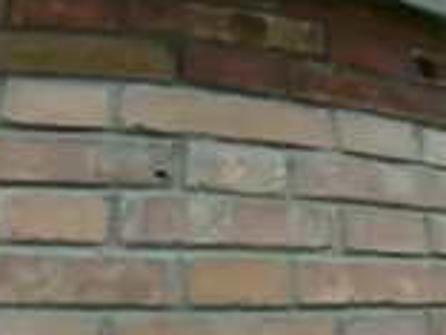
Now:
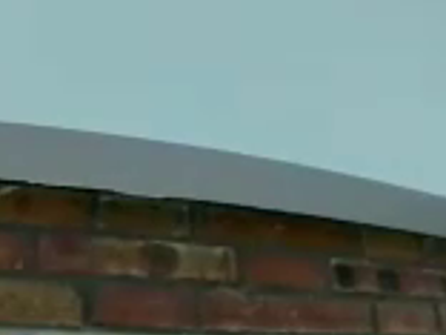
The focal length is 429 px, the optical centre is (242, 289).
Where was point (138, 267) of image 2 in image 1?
[228, 33]
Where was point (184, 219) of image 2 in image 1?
out of view
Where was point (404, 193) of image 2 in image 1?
out of view
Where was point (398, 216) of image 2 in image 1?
out of view
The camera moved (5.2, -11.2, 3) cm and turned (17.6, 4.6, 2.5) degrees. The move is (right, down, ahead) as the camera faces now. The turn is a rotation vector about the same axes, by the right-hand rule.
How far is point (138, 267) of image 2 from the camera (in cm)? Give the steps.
Same point in image 1: (228, 33)
Lens distortion: too large to triangulate
Estimated depth ~ 46.0 cm
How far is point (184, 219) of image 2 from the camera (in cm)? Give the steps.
Same point in image 1: out of view, so can't triangulate
Estimated depth ~ 49.9 cm
